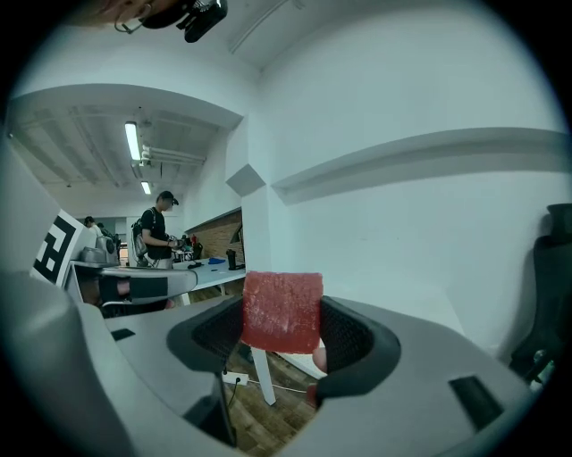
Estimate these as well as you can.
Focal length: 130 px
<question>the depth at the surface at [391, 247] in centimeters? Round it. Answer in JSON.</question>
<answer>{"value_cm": 60}</answer>
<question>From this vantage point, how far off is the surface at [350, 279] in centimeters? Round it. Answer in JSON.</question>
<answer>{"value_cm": 76}</answer>
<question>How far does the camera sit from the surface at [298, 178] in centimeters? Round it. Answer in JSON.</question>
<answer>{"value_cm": 92}</answer>
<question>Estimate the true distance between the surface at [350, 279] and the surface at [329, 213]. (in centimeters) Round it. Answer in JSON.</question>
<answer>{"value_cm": 44}</answer>
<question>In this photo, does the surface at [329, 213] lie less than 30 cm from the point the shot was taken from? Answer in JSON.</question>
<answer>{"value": false}</answer>
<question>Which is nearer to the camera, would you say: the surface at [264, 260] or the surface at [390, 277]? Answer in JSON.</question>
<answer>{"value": "surface at [390, 277]"}</answer>
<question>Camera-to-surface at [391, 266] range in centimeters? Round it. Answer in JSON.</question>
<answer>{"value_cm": 60}</answer>
